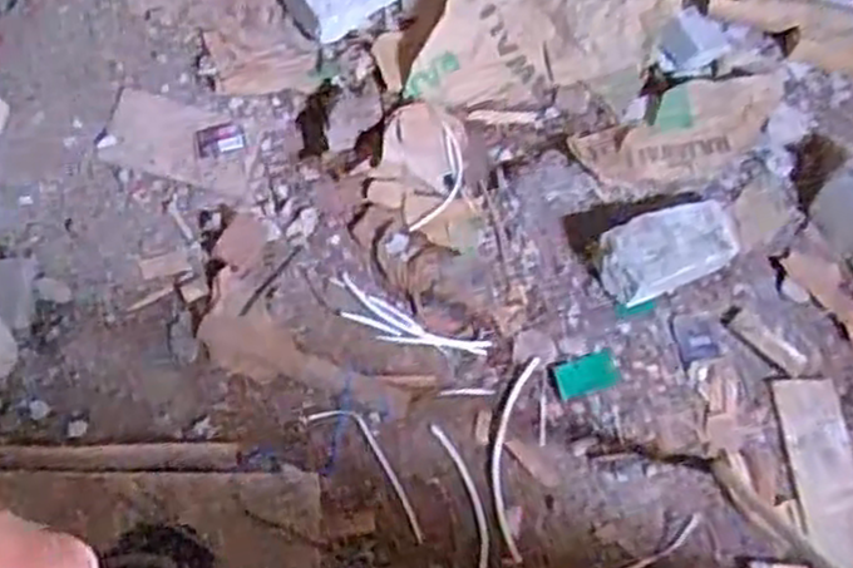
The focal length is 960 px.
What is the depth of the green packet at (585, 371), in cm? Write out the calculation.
Edges: (553, 385), (618, 365)
Real size ≈ 10.0 cm
Size in pixels = √((618 − 553)² + (385 − 365)²) = 68 px
Distance from the camera = focal length × real size ÷ size in pixels = 960 × 10.0 ÷ 68 = 141.2 cm
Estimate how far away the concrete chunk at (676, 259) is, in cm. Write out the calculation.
Edges: (598, 276), (734, 222)
Real size ≈ 22.3 cm
Size in pixels = √((734 − 598)² + (276 − 222)²) = 146 px
Distance from the camera = focal length × real size ÷ size in pixels = 960 × 22.3 ÷ 146 = 146.6 cm
